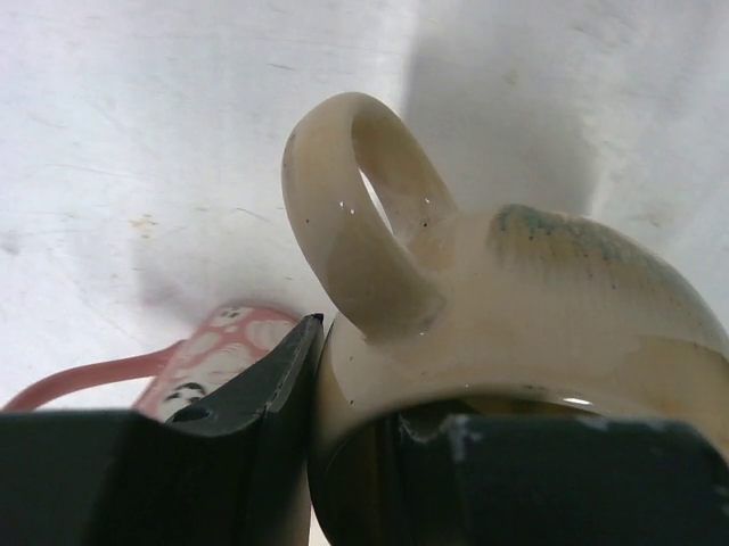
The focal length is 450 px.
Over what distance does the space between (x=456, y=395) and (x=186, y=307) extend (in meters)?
0.213

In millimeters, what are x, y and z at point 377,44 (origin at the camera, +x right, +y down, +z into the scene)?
(6, -83, 159)

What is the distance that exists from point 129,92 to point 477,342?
0.187m

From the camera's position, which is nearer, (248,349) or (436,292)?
(436,292)

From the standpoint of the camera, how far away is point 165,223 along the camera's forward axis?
0.730 ft

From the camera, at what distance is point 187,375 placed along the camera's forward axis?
7.48 inches

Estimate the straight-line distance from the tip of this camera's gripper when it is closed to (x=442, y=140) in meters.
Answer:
0.082

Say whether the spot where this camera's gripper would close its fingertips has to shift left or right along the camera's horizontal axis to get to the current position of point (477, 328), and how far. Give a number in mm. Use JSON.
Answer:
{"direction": "right", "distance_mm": 25}

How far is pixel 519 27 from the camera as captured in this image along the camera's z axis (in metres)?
0.147

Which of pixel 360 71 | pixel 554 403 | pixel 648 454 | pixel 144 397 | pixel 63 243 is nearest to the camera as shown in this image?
pixel 648 454

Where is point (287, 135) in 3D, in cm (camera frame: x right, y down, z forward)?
(-3.1, -5.9, 18.5)

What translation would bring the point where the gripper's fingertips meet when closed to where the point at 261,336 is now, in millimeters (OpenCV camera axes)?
(-43, 11, 65)

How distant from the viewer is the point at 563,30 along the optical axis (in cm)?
14.4

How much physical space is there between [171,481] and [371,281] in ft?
0.168

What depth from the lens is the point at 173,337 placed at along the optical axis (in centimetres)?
26.7

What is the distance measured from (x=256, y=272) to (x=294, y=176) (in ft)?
0.509

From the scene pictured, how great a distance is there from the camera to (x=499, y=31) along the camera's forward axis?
0.487 ft

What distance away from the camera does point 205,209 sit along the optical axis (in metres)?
0.213

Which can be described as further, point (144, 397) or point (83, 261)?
point (83, 261)

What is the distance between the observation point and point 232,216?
212mm

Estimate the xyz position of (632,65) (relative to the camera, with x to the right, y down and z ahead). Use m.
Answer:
(0.089, -0.070, 0.145)

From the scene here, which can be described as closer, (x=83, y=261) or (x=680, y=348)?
(x=680, y=348)

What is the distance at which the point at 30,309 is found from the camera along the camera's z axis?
11.16 inches

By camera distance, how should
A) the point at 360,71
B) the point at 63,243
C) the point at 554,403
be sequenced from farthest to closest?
the point at 63,243, the point at 360,71, the point at 554,403

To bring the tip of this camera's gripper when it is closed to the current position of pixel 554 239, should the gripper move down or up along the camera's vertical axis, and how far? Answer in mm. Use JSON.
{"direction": "up", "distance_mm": 25}

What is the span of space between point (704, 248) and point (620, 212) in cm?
3.6

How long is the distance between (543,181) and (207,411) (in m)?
0.149
